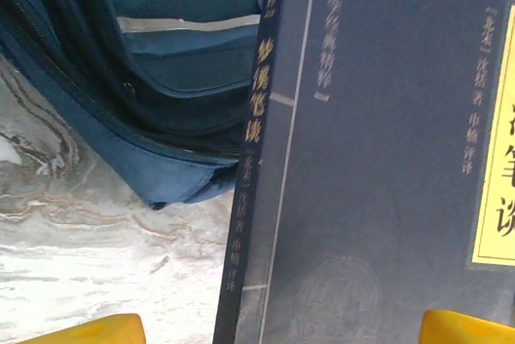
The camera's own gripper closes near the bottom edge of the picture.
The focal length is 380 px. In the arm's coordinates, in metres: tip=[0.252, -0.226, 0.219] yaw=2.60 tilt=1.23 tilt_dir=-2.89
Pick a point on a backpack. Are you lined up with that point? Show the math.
Backpack: at (136, 45)
Where the gripper would land if lowered vertically: left of the image
Gap right in the image ≈ 0.058 m
Gap up in the image ≈ 0.164 m
Image right, in the arm's axes = (cos(yaw), sin(yaw)) = (cos(2.60), sin(2.60)) = (-0.857, 0.516)
Image up, in the arm's axes = (-sin(yaw), cos(yaw)) = (-0.516, -0.857)
Move = gap right * image right + gap up * image up = 0.058 * (-0.857, 0.516) + 0.164 * (-0.516, -0.857) = (-0.134, -0.111) m
Target = tip + move = (0.252, -0.226) + (-0.134, -0.111) = (0.118, -0.337) m
Distance to move = sqrt((-0.134)^2 + (-0.111)^2) = 0.174 m
Lined up (within 0.02 m)? 0.174 >= 0.02, so no
